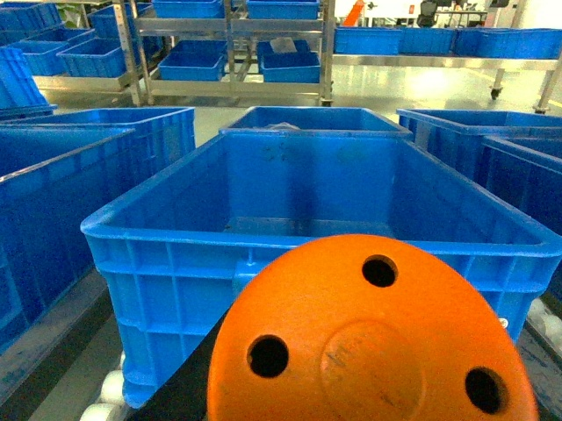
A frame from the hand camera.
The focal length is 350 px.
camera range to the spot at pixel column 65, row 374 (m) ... 0.334
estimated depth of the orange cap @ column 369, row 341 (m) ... 0.065
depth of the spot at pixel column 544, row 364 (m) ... 0.323
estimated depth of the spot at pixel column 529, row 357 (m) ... 0.330
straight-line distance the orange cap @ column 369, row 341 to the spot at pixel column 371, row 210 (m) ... 0.579
